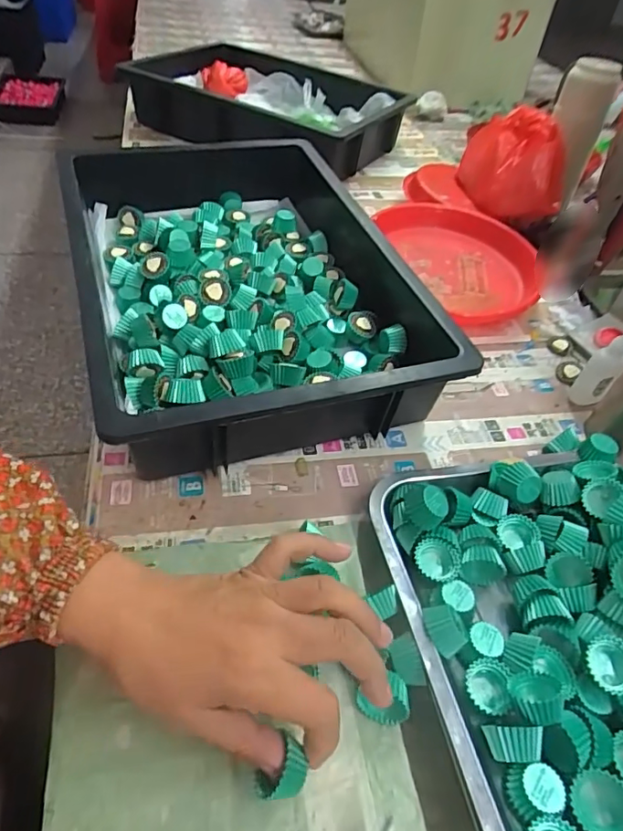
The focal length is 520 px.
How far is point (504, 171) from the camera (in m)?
0.714
